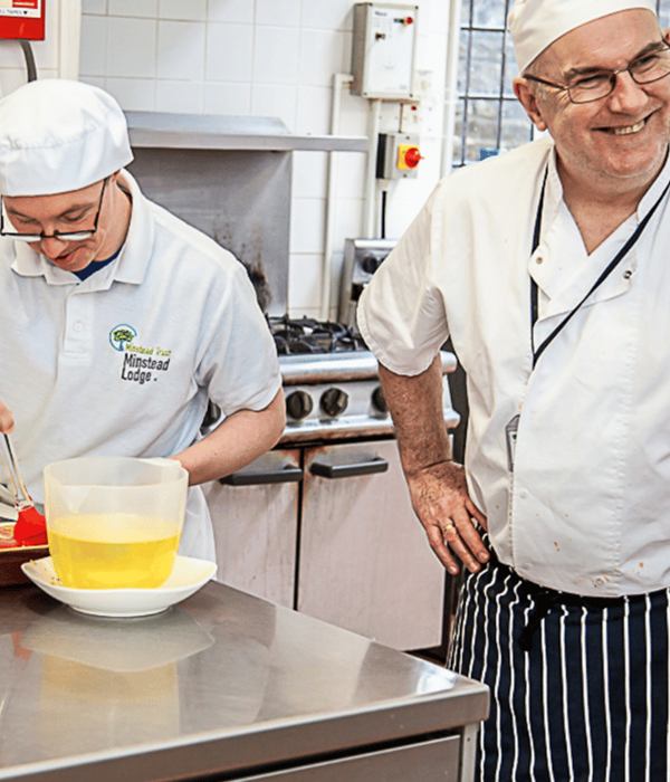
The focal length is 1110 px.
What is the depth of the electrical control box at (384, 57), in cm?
341.8
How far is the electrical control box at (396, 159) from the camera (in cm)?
351.8
